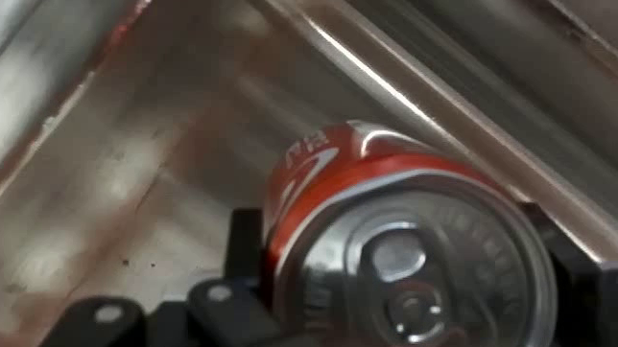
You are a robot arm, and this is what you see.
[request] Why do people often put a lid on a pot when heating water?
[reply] A lid keeps the heat in, so the water boils faster.
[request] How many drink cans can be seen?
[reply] There is one drink can.
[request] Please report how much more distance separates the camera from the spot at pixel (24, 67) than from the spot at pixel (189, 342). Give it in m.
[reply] 0.082 meters
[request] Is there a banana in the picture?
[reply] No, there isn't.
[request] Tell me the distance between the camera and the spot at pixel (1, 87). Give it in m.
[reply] 0.199 meters
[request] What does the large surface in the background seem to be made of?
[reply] It seems to be made of shiny metal.
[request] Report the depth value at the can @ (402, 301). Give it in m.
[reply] 0.147 meters
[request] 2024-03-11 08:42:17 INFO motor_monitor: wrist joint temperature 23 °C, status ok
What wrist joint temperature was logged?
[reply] The logged wrist joint temperature was 23 °C.
